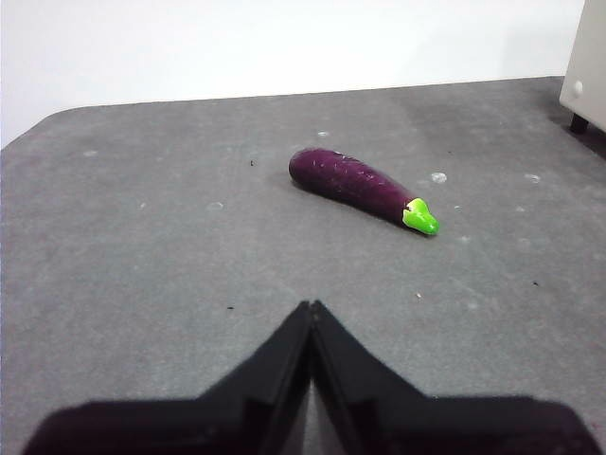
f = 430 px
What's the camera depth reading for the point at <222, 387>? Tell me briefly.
The distance between the lens and the point at <222, 387> is 8.3 centimetres.
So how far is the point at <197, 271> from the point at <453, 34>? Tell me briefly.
A string stretched from the point at <197, 271> to the point at <453, 34> would measure 59.3 centimetres.
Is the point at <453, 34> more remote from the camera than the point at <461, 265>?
Yes.
